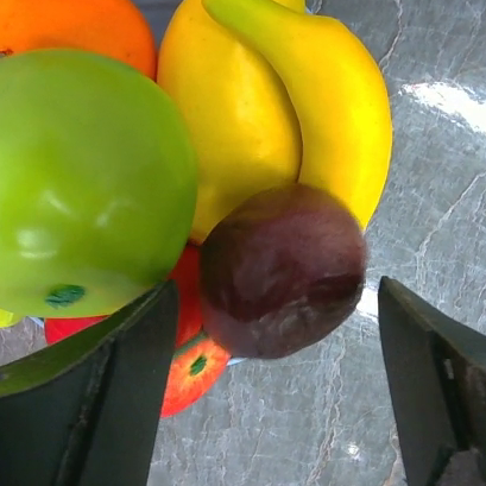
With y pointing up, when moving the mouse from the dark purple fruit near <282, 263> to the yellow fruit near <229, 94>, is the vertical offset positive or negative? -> positive
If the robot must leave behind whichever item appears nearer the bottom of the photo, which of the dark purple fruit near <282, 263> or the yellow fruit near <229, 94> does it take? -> the yellow fruit
